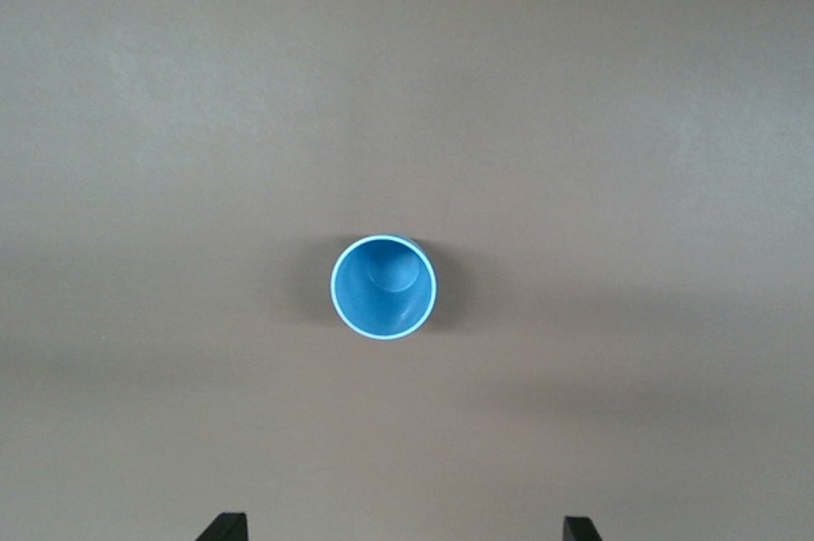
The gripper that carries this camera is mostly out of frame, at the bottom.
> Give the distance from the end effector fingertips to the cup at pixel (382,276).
Distance is 357 millimetres.
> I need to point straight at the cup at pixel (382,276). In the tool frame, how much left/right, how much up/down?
Move the gripper 45 millimetres left and 73 millimetres up.
